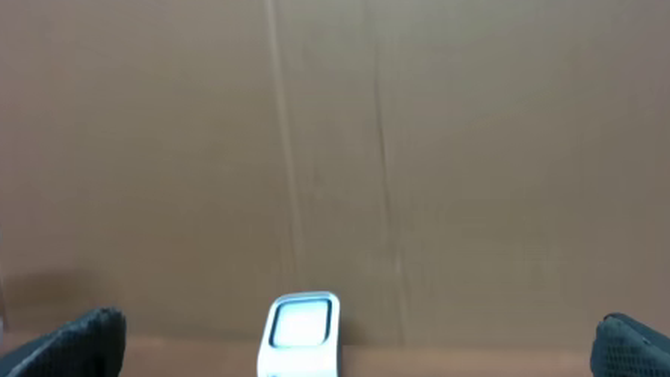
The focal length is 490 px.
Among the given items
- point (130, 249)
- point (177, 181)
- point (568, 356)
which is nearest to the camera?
point (568, 356)

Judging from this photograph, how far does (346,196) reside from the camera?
672 mm

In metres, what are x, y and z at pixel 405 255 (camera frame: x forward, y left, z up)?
(0.655, -0.094, -0.089)

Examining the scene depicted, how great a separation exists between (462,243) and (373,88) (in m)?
0.231

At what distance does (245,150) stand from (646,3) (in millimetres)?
538

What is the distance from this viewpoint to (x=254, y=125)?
70.4cm

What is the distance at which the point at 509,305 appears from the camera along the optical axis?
0.617 metres

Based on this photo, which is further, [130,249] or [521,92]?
[130,249]

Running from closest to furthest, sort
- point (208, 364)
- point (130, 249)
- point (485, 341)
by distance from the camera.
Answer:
1. point (485, 341)
2. point (208, 364)
3. point (130, 249)

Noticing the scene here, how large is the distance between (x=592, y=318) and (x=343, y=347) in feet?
1.068

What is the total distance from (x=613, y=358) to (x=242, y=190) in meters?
0.669

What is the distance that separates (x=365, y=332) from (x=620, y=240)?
1.149 ft

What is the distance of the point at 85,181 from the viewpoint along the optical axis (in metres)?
0.842

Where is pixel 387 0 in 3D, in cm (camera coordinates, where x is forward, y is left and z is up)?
(60.8, -6.7, 24.0)

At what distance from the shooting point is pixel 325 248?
69.6cm

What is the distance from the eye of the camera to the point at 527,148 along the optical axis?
577 millimetres

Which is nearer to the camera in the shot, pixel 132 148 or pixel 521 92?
pixel 521 92

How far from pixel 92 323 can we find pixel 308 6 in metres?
0.618

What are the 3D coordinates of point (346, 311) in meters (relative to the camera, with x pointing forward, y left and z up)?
(0.700, -0.017, -0.172)

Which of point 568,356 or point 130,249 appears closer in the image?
point 568,356

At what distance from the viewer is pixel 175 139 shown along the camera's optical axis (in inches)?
29.87

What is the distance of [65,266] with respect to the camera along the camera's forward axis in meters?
0.888

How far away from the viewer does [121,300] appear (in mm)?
851
